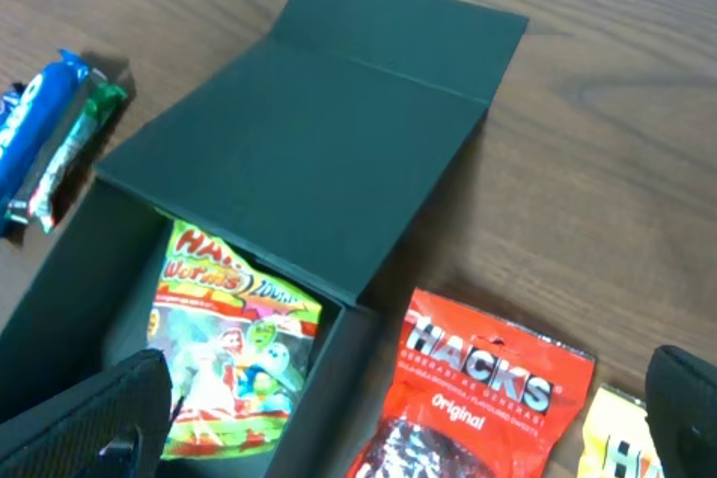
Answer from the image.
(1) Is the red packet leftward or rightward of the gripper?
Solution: right
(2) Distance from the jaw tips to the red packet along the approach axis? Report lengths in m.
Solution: roughly 0.142m
